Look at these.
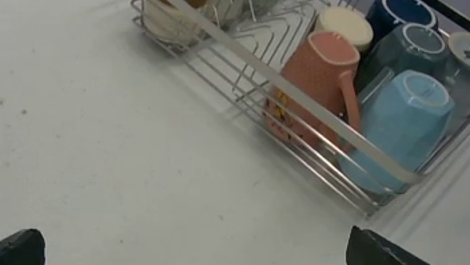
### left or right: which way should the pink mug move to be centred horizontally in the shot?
left

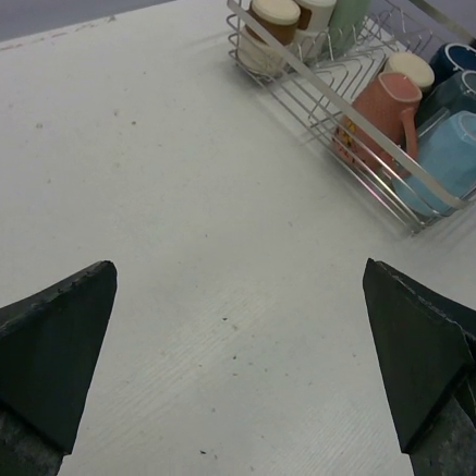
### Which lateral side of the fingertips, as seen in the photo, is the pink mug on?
right

